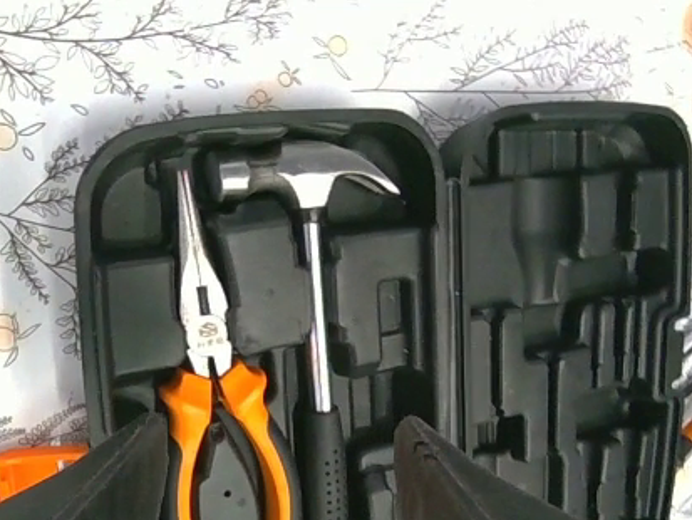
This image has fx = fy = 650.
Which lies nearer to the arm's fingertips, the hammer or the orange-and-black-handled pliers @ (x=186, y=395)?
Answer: The orange-and-black-handled pliers are closer.
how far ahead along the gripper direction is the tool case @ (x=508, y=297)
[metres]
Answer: Around 0.129 m forward.
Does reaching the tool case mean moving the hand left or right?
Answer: Right, as far as I can tell.
